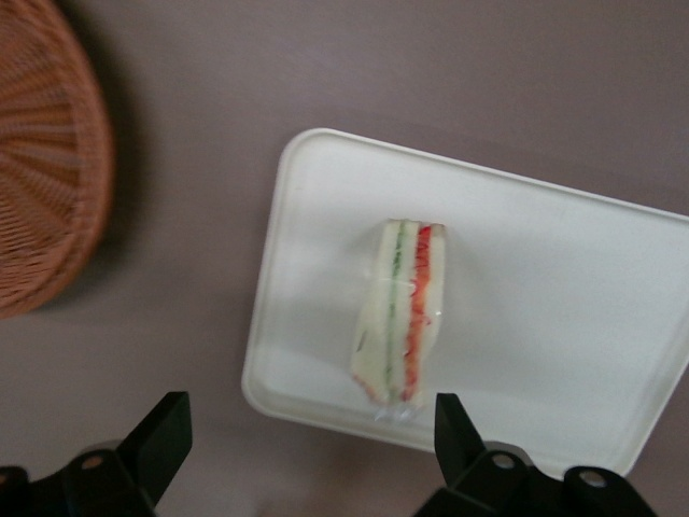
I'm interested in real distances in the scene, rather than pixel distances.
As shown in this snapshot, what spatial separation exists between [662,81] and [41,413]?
0.627 meters

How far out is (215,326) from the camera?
385 mm

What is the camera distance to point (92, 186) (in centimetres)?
29.5

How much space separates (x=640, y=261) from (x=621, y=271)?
16mm

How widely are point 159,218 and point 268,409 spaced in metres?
0.204

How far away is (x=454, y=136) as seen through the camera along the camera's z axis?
1.071ft

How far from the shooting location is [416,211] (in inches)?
13.52

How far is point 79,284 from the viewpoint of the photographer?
378 millimetres

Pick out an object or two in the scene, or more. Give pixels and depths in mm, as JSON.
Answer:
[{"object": "tray", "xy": [560, 268], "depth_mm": 352}, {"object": "sandwich", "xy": [401, 312], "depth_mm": 296}]

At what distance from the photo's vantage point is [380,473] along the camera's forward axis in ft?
1.391

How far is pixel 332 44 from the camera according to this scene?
313mm

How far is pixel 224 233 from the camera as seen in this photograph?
0.359 metres

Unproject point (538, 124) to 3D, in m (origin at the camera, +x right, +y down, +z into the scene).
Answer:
(0.148, -0.108, 0.321)

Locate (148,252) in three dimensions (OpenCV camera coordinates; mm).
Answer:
(-175, -10, 366)

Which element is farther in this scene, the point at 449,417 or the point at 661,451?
the point at 661,451

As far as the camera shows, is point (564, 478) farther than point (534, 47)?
No

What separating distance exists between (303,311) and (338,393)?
89 millimetres

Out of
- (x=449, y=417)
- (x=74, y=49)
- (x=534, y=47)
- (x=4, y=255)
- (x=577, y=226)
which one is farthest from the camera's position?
(x=4, y=255)
